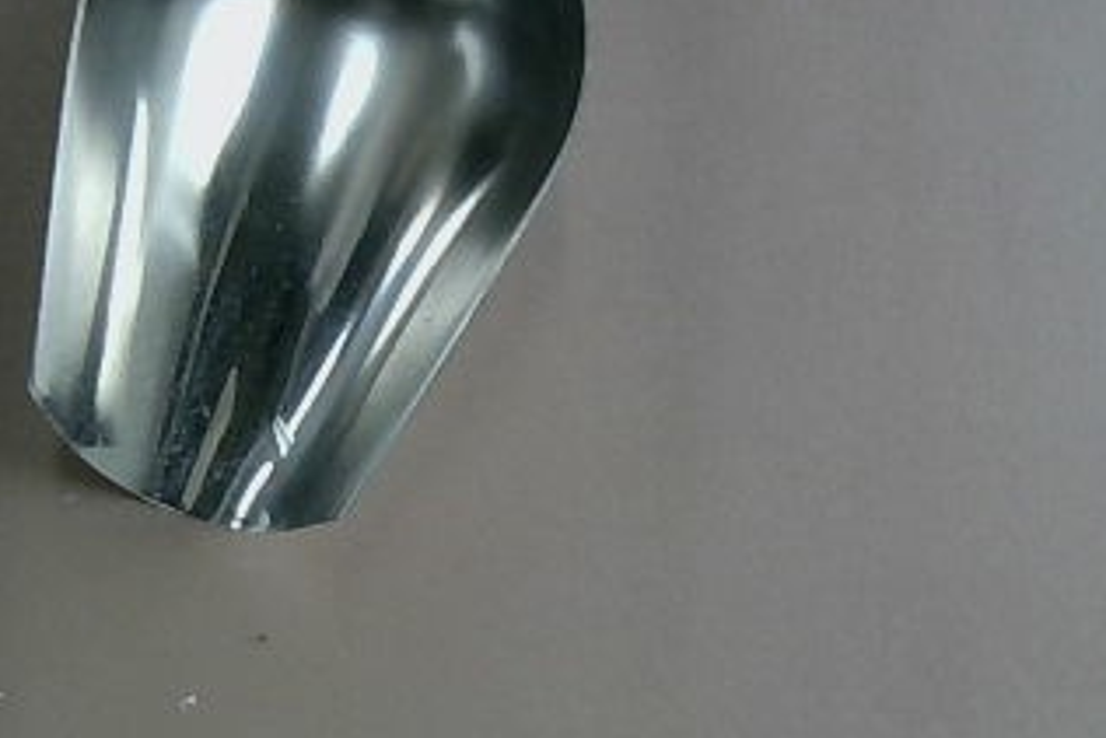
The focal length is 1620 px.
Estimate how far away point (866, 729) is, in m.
0.370
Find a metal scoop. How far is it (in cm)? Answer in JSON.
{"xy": [327, 26], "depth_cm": 32.4}
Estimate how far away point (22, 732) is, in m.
0.348
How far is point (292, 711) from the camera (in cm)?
35.5
